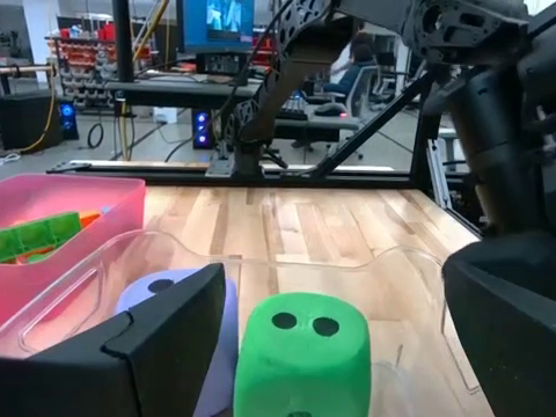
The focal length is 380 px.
- To center the gripper's aim on the green die, which vertical direction in the camera picture?
A) up
B) down
- B
- The green die on the left side of the tool?
A) Yes
B) No
- A
- Given the gripper's current pointing direction, how far ahead of the fingertips is the green die?
A) 0.8 cm
B) 7.6 cm
C) 1.7 cm
D) 3.6 cm
- B
